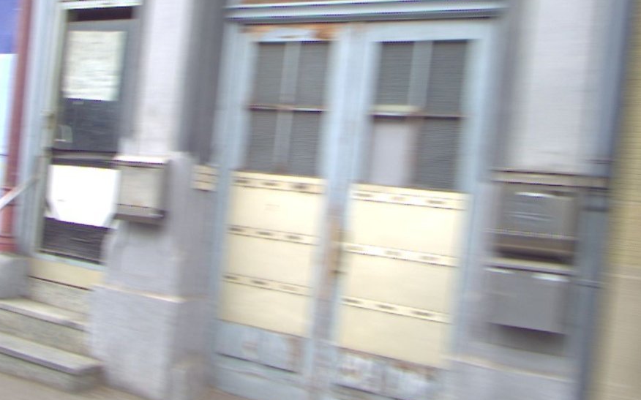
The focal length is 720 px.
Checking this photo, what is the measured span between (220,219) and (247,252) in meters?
0.31

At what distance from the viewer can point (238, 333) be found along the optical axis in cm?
470

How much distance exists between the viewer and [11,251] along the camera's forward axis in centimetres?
541

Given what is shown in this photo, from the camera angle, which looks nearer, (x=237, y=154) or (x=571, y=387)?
(x=571, y=387)

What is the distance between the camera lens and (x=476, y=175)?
410 centimetres

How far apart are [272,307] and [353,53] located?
160 cm

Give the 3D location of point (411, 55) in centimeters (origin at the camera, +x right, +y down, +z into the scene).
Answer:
(52, -80, 429)

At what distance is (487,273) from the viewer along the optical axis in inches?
147

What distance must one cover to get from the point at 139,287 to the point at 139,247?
26 cm

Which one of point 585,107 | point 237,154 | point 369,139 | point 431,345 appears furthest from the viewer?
point 237,154

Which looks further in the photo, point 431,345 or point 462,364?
point 431,345

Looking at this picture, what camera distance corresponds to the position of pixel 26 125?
5.59 meters

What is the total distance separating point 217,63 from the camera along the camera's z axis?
4753 mm

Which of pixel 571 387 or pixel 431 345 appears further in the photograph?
pixel 431 345

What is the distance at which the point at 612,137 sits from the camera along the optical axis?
3.40 metres

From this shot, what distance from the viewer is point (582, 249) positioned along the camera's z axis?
3.52 metres

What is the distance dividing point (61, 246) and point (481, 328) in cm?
331

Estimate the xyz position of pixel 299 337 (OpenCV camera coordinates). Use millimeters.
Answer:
(-135, 831, 4496)

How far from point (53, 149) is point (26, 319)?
4.30 feet

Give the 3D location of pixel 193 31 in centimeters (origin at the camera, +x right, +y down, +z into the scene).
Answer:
(-83, -104, 465)

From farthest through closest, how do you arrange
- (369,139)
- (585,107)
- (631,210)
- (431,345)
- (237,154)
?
(237,154) > (369,139) > (431,345) > (585,107) > (631,210)

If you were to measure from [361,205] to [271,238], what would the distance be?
64 cm

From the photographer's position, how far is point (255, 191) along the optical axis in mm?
4716
